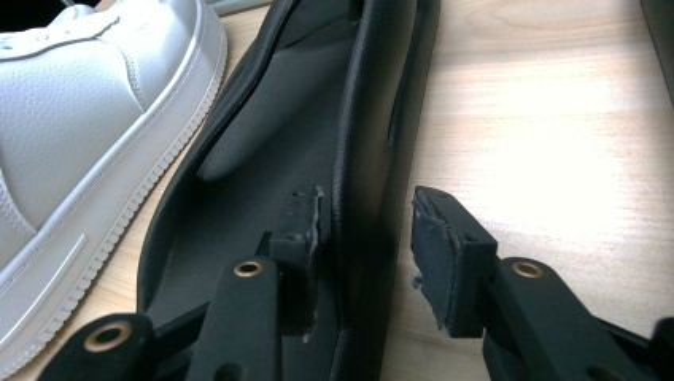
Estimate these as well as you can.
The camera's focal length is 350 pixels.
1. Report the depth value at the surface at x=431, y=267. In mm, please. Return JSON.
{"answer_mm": 82}
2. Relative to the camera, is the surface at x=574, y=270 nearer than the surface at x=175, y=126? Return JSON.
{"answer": true}
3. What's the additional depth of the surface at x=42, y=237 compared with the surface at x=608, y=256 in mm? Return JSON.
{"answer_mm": 57}
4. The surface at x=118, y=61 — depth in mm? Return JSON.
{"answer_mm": 191}
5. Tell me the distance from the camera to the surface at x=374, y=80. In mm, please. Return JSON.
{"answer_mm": 88}
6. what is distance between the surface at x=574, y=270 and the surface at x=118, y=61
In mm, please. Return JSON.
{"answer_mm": 232}
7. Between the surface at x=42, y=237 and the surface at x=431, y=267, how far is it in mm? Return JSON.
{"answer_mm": 175}
